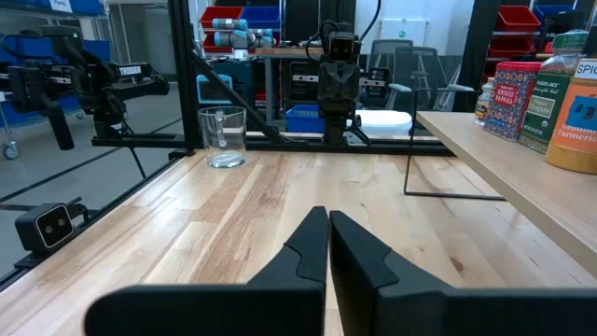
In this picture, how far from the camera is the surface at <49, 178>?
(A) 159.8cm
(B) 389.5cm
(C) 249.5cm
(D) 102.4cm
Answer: (C) 249.5cm
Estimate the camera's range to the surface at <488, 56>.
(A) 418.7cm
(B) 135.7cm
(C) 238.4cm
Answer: (A) 418.7cm
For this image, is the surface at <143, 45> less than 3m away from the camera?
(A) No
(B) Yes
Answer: (A) No
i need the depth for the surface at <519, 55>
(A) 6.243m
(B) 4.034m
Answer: (B) 4.034m
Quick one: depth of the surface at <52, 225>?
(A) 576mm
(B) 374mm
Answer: (B) 374mm
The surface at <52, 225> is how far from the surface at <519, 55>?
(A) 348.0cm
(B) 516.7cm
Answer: (B) 516.7cm
